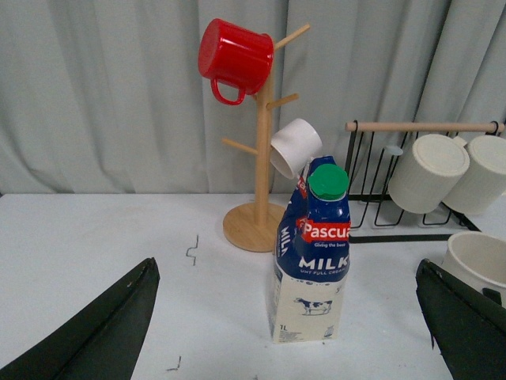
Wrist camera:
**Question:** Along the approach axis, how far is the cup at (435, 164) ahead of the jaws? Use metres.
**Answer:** 0.303 m.

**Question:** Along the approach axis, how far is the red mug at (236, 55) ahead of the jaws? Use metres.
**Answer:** 0.305 m.

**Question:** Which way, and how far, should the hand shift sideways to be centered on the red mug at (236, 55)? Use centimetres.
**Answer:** Estimate: 2.8 cm left.

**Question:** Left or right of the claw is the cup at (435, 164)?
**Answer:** Confirmed: right.

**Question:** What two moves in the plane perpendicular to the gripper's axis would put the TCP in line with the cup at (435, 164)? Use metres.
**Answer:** You'd move 0.233 m right and 0.104 m down.

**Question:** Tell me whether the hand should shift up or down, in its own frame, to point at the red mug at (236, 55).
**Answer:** Shift up.

